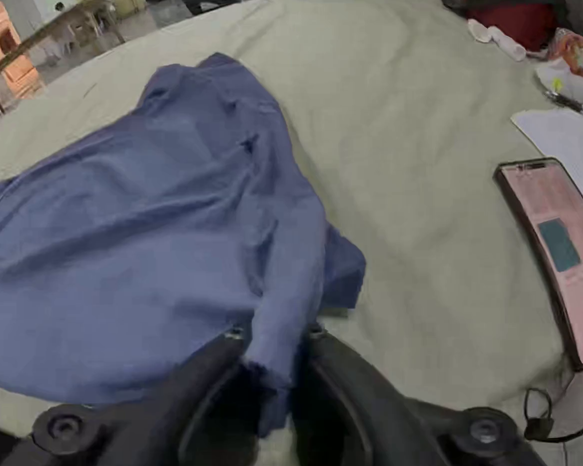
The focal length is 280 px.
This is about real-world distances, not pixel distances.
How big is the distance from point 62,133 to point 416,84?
579 millimetres

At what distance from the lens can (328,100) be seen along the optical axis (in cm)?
27.9

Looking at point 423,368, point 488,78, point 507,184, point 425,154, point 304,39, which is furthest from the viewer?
point 304,39

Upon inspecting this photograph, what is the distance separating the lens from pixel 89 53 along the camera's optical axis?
3650 millimetres

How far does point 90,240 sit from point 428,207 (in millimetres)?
254

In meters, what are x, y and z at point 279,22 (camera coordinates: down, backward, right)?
(-0.444, -0.489, -0.019)

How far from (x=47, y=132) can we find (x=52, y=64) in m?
7.216

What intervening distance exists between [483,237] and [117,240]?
264mm

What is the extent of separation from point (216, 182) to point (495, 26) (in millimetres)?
519

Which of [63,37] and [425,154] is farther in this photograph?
[63,37]

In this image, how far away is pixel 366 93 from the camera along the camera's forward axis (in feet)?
0.910

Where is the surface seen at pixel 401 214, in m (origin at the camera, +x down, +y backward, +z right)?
(-0.011, -0.191, 0.078)

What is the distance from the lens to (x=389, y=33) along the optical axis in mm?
367

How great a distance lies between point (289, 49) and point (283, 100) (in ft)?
0.534

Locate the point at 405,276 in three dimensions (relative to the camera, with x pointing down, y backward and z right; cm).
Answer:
(2.8, -16.7, 7.0)

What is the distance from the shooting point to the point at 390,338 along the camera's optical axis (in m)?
0.149

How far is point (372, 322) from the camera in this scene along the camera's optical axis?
0.512 ft

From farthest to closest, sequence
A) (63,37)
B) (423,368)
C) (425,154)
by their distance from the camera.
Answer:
(63,37) > (425,154) > (423,368)

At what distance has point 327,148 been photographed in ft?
0.782

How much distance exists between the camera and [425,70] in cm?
29.1

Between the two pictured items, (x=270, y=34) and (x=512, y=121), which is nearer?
(x=512, y=121)

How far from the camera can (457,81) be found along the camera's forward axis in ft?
0.884

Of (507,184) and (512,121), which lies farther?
(512,121)
